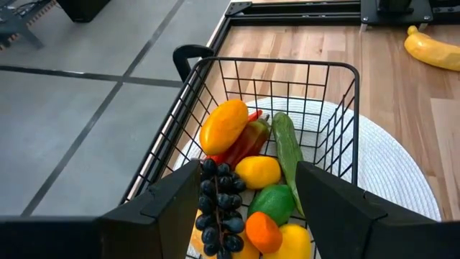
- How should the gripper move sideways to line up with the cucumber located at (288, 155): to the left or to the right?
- Right.
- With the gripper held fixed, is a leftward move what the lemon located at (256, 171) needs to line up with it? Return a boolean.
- True
